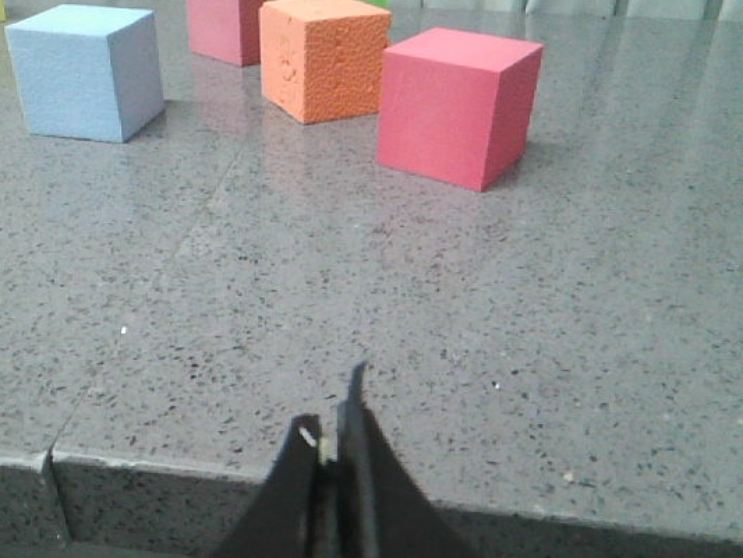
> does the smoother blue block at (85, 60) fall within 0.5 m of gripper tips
Yes
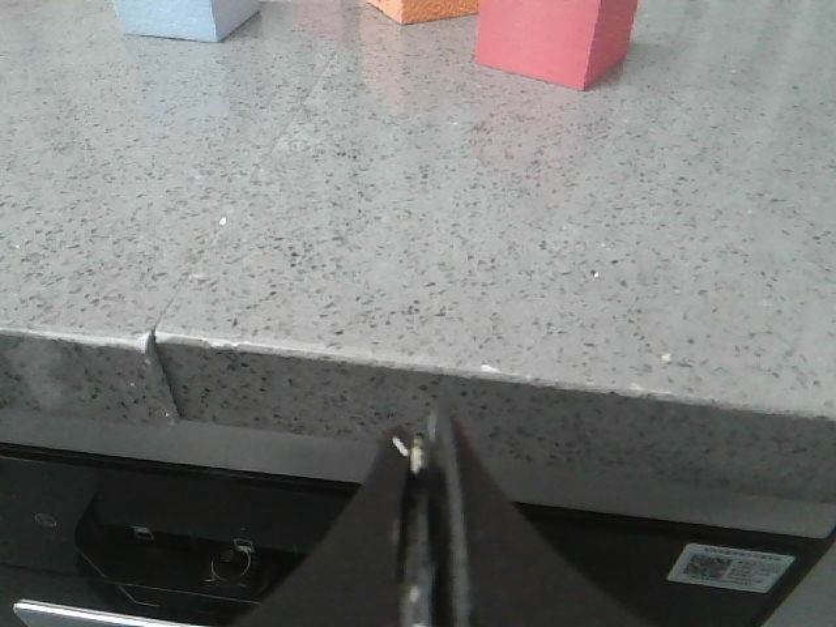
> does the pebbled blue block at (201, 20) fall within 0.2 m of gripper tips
No
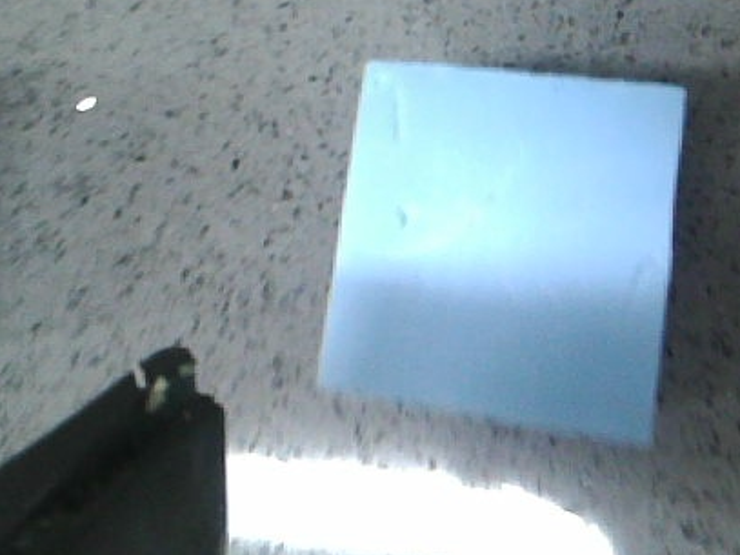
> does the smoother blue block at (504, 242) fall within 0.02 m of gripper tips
No
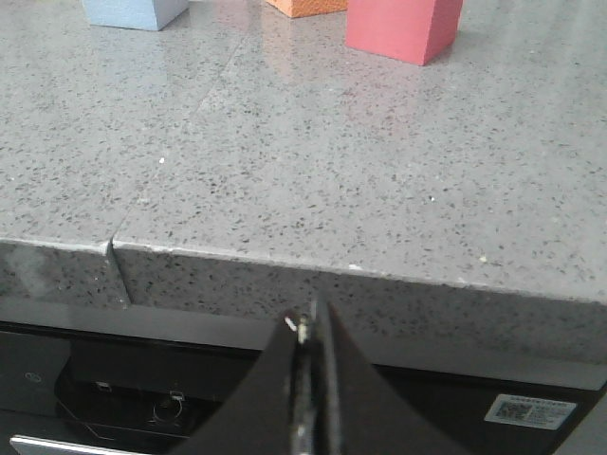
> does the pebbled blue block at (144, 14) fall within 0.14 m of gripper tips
No
